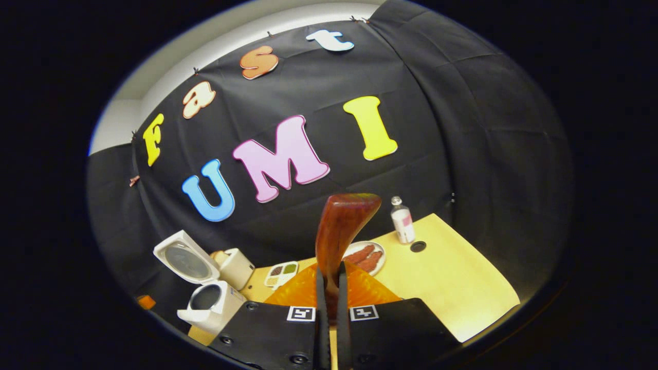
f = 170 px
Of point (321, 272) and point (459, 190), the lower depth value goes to point (321, 272).
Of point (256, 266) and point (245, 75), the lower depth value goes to point (245, 75).
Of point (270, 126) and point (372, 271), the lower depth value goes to point (372, 271).
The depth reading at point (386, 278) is 386 mm.
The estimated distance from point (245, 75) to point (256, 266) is 1156 mm.
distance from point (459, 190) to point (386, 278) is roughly 619 mm
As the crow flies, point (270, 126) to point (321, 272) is 660 mm.
